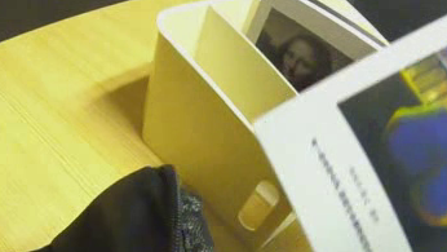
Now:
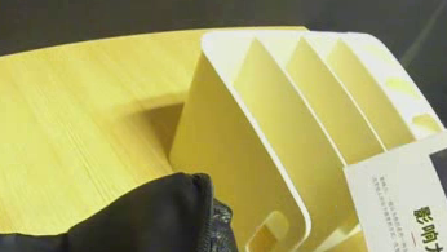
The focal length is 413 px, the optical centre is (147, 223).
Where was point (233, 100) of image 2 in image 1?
[197, 74]
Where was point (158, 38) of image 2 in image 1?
[104, 13]
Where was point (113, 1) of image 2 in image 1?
out of view
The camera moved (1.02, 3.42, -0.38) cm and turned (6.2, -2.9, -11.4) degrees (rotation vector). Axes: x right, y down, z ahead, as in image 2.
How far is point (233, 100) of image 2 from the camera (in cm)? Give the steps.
Same point in image 1: (197, 74)
Lens distortion: too large to triangulate
Depth ≈ 36.8 cm
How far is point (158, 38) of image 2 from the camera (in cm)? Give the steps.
Same point in image 1: (104, 13)
Lens distortion: too large to triangulate
Depth ≈ 65.5 cm
